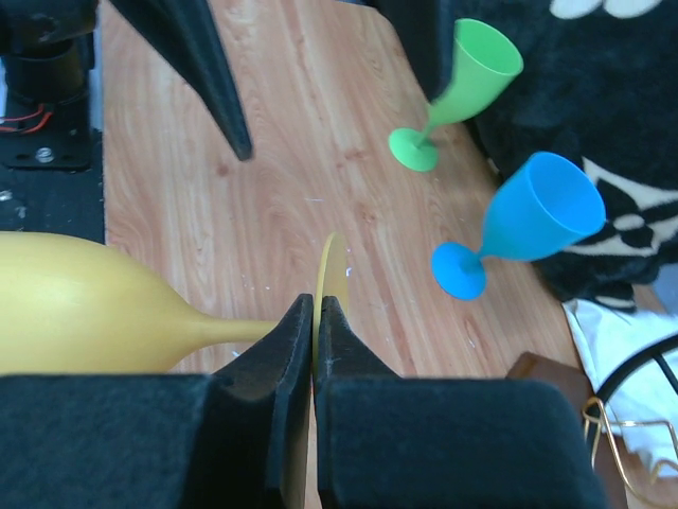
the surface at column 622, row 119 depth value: 410 mm
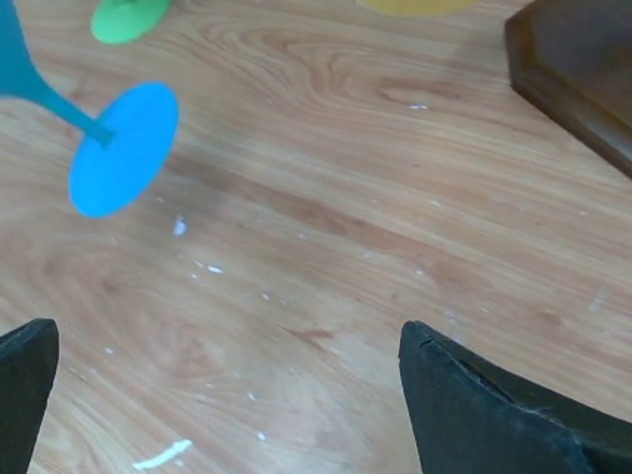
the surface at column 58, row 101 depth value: 239 mm
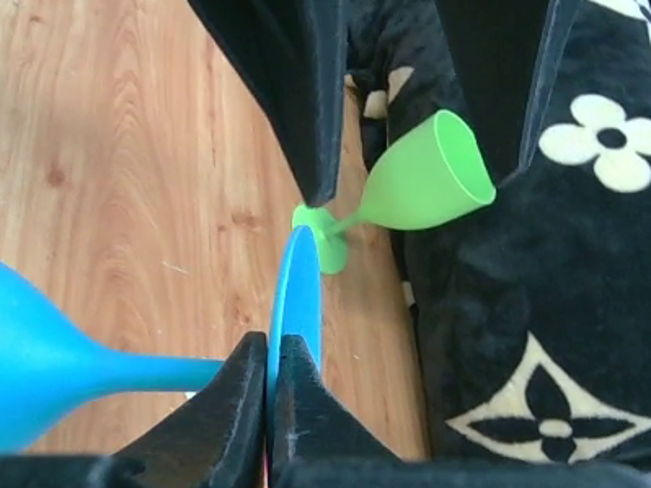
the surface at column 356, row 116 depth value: 754 mm
